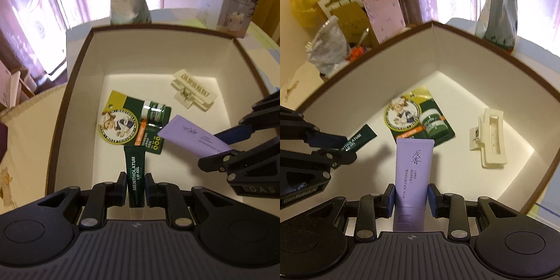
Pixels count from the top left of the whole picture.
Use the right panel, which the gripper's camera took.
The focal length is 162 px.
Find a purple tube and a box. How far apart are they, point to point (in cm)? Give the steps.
Purple tube: at (413, 168), depth ≈ 13.7 cm
Box: at (493, 47), depth ≈ 15.2 cm
Offset in the image plane ≈ 17.7 cm
Depth offset = 15.2 − 13.7 = 1.5 cm
Distance = √(offset in the image plane² + depth offset²) = √(17.7² + 1.5²) = 17.8 cm
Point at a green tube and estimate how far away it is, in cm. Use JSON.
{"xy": [357, 140], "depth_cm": 18.7}
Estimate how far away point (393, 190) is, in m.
0.129
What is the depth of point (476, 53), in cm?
18.4
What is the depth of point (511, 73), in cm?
15.9
